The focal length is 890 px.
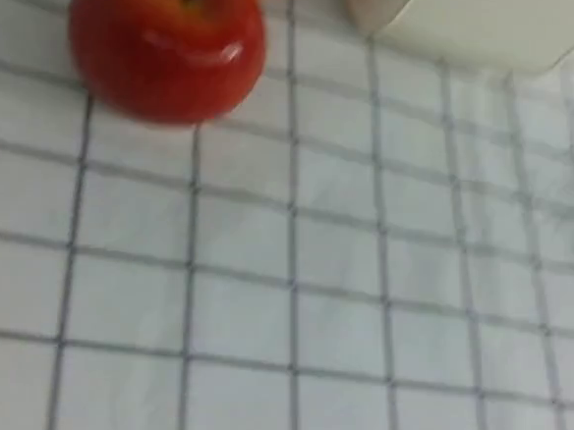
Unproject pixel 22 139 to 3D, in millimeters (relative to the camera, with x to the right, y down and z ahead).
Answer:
(-102, -29, 355)

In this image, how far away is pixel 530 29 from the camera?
0.47 meters

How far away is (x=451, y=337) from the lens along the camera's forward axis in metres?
0.41

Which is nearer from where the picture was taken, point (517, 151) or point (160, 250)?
point (160, 250)

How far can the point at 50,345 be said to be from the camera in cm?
32.8

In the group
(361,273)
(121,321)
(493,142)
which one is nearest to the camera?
(121,321)

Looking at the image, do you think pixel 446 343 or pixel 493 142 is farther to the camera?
pixel 493 142

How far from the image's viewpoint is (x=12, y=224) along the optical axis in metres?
0.34

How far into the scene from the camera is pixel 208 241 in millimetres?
373

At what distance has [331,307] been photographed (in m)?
0.39

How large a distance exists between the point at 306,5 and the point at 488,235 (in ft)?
0.49

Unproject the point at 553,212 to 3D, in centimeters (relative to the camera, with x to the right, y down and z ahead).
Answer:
(14.4, -0.1, 47.1)

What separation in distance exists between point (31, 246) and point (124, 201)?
4.1 cm

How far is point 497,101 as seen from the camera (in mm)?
489

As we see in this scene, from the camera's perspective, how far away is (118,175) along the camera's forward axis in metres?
0.37

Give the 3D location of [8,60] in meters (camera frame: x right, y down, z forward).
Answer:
(-0.111, -0.062, 0.367)

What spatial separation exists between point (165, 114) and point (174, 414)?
0.384 ft

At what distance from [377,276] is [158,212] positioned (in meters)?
0.10

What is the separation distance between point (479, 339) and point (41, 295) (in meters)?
0.20

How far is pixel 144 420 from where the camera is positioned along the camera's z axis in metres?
0.33

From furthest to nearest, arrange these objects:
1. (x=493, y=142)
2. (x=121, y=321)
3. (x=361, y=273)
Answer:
(x=493, y=142) > (x=361, y=273) > (x=121, y=321)

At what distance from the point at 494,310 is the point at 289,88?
0.481 feet
